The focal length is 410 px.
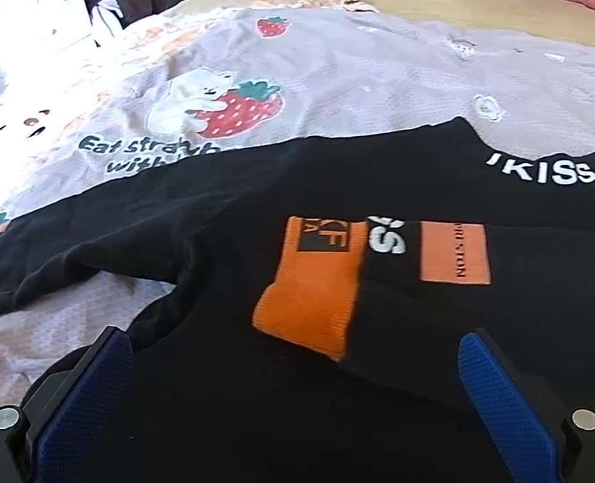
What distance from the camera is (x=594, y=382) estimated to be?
14.9cm

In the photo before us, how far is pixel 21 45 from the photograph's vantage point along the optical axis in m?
1.101

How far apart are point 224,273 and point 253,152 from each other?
0.131 meters

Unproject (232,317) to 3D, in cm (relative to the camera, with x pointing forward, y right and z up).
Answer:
(21.4, -3.5, -4.1)

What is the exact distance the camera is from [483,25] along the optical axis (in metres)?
0.571

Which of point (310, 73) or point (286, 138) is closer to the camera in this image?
point (286, 138)

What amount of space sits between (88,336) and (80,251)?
0.172 ft

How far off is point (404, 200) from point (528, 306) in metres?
0.107

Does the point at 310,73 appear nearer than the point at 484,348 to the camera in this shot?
No

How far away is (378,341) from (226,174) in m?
0.176

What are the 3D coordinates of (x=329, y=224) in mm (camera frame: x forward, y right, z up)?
(247, 19, 10)

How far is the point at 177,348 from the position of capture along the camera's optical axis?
0.654ft

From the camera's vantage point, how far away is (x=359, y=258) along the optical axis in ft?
0.748

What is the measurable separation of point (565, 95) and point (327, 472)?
432 millimetres

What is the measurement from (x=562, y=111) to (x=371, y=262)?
28.5 cm

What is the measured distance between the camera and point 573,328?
17.3 centimetres

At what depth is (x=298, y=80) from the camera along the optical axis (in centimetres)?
42.9

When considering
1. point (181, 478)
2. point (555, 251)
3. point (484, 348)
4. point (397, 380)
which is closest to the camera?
point (484, 348)

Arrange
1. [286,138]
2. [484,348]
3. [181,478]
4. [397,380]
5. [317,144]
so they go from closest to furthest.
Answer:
[484,348]
[181,478]
[397,380]
[317,144]
[286,138]

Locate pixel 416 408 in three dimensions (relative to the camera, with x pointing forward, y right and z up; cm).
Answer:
(16.5, 5.3, -7.5)

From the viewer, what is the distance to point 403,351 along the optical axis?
186 mm

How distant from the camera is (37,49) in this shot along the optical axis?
1169 millimetres

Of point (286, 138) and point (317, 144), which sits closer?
point (317, 144)
